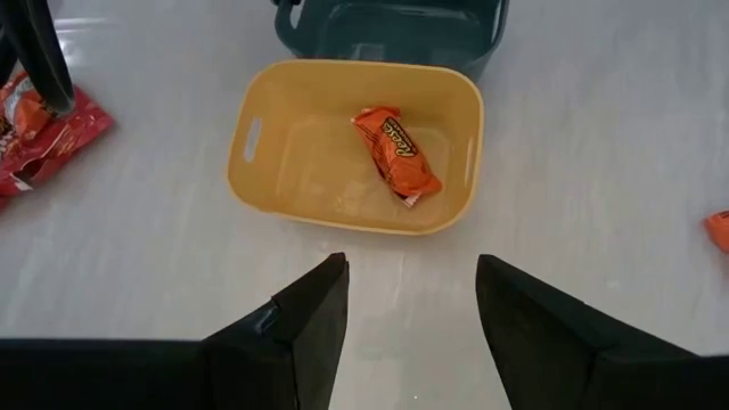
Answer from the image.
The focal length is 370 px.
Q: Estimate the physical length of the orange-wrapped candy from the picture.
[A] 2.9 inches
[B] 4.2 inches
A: [A] 2.9 inches
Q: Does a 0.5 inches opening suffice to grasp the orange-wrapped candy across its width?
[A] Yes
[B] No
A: [B] No
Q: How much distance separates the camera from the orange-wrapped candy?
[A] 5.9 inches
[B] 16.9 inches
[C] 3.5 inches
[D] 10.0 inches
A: [D] 10.0 inches
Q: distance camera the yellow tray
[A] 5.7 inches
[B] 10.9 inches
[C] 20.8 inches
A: [B] 10.9 inches
